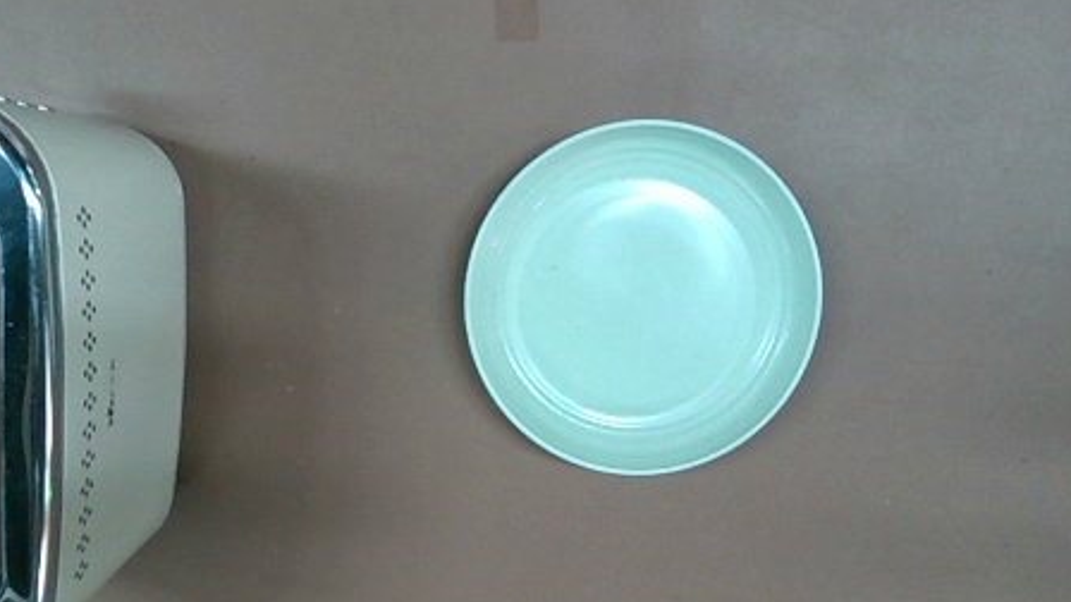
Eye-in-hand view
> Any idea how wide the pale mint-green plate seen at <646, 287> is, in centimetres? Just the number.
19.9
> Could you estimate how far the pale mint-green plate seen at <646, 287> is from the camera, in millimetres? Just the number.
530
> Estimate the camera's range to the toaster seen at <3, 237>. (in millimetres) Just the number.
355
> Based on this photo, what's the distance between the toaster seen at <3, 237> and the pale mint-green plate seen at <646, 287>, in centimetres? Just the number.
33.0
